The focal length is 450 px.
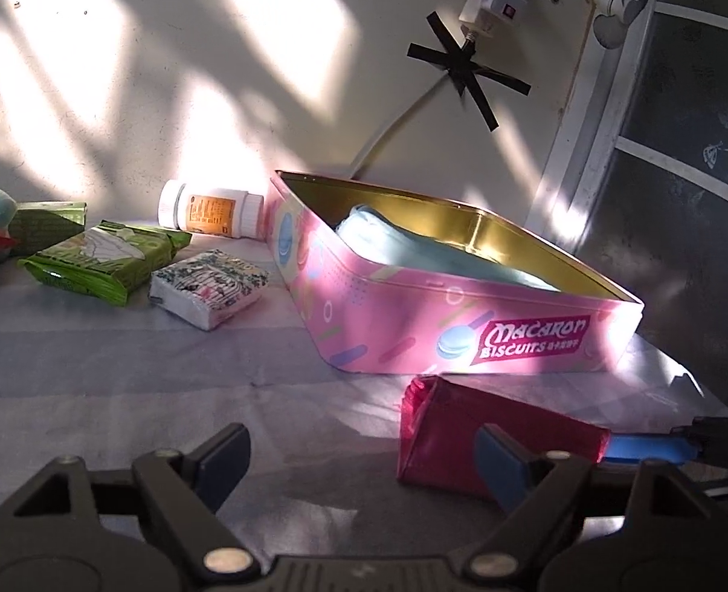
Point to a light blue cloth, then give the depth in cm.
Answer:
[432,253], 33.9 cm

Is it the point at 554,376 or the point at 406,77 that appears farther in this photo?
the point at 406,77

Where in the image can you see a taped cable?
(463, 71)

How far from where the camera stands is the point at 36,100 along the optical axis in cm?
32.8

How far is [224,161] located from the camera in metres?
0.47

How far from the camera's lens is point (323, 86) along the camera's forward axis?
481 mm

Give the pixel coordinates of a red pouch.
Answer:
(467, 433)

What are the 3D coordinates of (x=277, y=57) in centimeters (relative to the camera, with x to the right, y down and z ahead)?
(-9.3, -26.3, 43.8)

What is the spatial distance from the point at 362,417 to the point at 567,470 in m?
0.16

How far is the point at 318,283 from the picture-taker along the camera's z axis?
29.7 centimetres

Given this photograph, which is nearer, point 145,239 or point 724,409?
point 145,239

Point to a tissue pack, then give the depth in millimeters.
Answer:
(208, 288), 277 millimeters

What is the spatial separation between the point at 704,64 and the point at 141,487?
0.82 meters

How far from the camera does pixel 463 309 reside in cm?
27.7

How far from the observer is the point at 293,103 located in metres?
0.47

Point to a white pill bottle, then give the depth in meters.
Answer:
(211, 210), 0.425 meters

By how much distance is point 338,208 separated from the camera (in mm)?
545

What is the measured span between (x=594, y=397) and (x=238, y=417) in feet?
0.91

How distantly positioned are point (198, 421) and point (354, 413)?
0.276 ft

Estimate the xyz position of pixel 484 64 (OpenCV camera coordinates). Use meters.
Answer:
(0.171, -0.331, 0.565)

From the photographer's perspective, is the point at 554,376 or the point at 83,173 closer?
the point at 554,376

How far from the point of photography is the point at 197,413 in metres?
0.20
